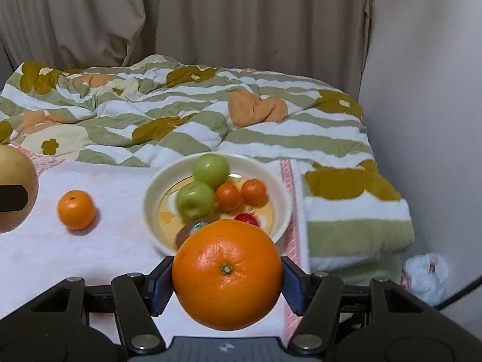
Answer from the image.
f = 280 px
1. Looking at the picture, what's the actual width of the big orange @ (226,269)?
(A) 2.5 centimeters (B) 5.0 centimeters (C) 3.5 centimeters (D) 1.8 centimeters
B
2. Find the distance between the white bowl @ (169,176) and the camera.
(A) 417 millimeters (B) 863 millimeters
A
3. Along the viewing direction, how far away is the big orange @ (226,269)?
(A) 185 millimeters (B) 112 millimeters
B
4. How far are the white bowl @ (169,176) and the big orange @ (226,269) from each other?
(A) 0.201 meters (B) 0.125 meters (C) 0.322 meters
C
